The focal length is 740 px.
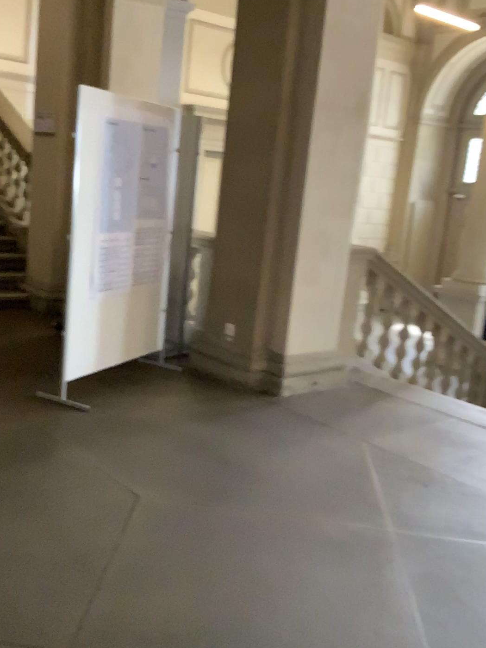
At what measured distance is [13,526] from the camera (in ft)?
9.90

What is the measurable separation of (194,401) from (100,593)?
2.40 m

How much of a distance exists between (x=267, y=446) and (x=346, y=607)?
1.58 m

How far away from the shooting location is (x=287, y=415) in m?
4.87

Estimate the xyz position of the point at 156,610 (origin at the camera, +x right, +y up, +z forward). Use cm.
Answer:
(-30, -98, 257)

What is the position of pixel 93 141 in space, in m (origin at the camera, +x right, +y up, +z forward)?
(-0.91, 1.11, 4.47)

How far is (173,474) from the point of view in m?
3.74

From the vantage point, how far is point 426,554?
3.19 metres

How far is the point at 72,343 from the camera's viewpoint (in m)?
4.69

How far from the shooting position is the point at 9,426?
4.14 meters

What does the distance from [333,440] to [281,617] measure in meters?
1.93

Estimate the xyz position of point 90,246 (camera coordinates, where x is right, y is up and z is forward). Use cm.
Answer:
(-95, 48, 456)

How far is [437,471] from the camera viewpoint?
13.6ft

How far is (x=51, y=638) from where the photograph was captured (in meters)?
2.36

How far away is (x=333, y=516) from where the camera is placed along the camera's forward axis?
136 inches
